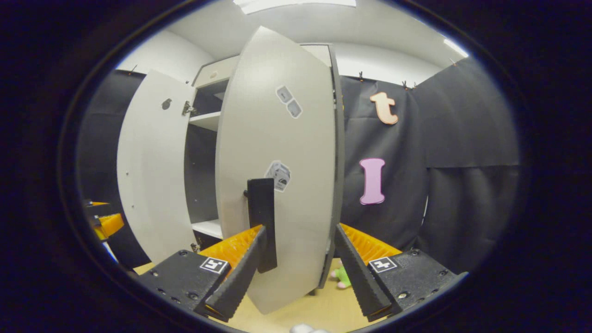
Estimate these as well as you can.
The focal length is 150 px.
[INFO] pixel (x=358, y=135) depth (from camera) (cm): 89.6
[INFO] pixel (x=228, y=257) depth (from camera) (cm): 8.2
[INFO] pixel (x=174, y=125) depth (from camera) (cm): 33.8
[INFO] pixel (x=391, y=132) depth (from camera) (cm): 83.2
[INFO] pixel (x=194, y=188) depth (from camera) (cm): 47.0
